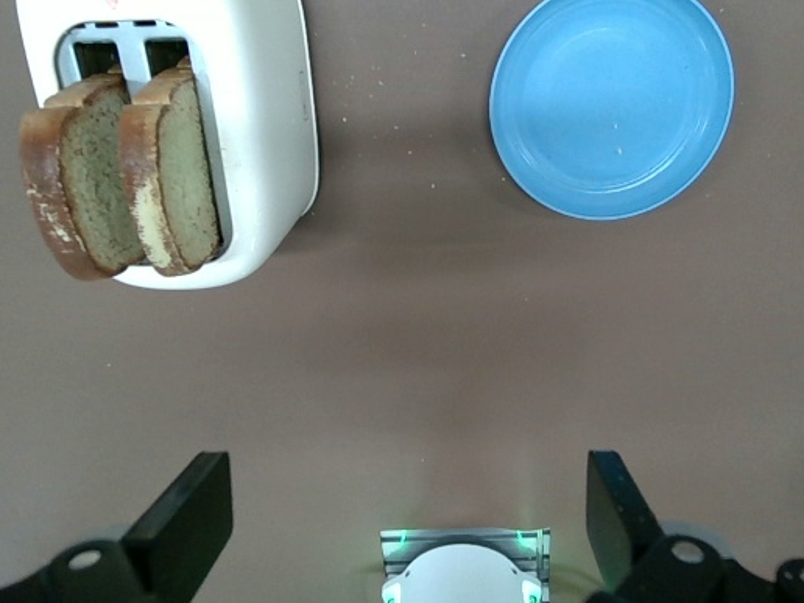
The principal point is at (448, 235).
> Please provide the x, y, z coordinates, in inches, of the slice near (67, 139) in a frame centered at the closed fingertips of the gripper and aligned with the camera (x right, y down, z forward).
(-7.2, -4.4, 5.5)
